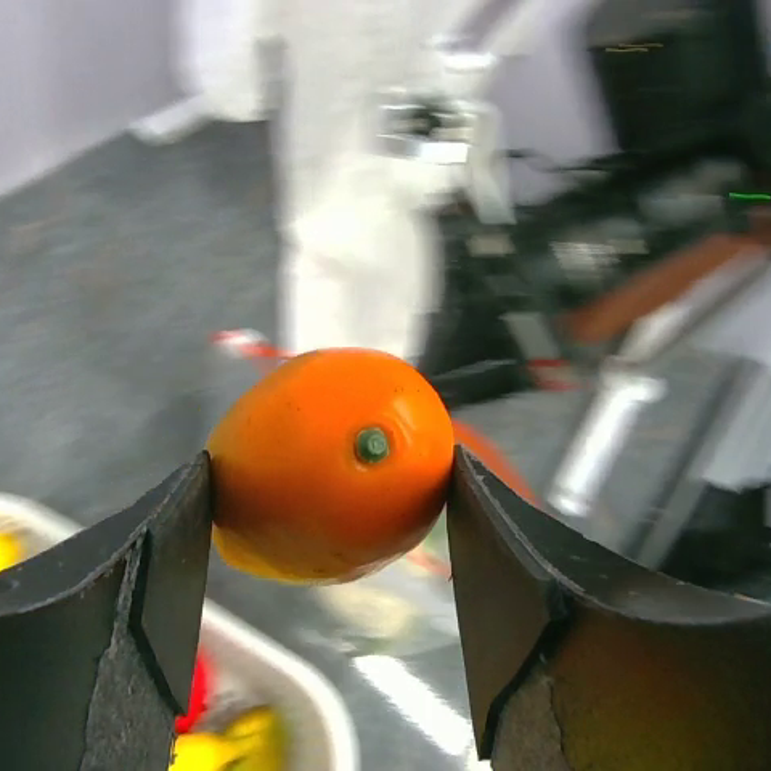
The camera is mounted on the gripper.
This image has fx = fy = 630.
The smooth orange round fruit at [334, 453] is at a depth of 12.3 cm.
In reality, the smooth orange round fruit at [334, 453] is 5.1 cm wide.
